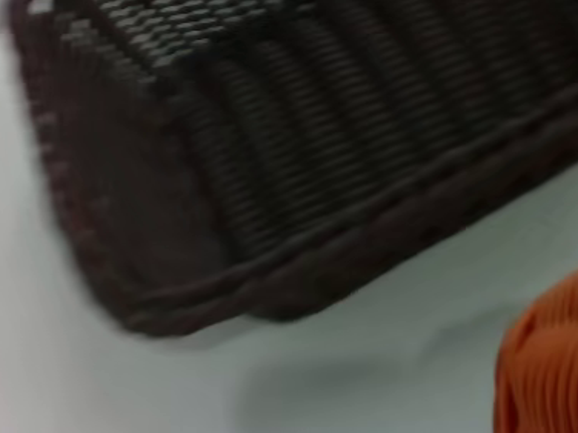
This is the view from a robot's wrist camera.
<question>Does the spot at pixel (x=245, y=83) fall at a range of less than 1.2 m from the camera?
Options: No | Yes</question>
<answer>Yes</answer>
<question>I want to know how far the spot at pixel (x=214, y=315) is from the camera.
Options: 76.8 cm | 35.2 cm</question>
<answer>35.2 cm</answer>
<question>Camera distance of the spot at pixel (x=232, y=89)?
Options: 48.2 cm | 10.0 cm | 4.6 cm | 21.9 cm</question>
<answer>48.2 cm</answer>
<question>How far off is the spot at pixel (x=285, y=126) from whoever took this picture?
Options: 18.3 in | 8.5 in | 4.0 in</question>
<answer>18.3 in</answer>
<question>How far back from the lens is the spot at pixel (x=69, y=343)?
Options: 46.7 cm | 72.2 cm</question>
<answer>46.7 cm</answer>
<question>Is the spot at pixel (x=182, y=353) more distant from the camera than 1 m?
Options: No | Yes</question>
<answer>No</answer>
